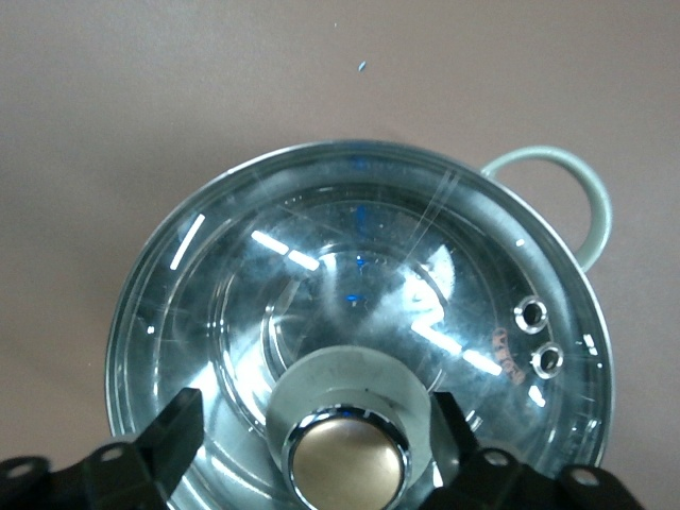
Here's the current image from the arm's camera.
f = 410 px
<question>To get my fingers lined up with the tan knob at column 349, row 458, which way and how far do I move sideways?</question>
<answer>1.2 centimetres to the right</answer>
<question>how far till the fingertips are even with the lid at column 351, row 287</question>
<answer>11.2 centimetres</answer>
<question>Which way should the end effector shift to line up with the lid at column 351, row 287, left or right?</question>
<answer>right</answer>
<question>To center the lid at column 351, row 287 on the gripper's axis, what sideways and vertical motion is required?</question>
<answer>1.5 centimetres to the right; 3.4 centimetres up</answer>
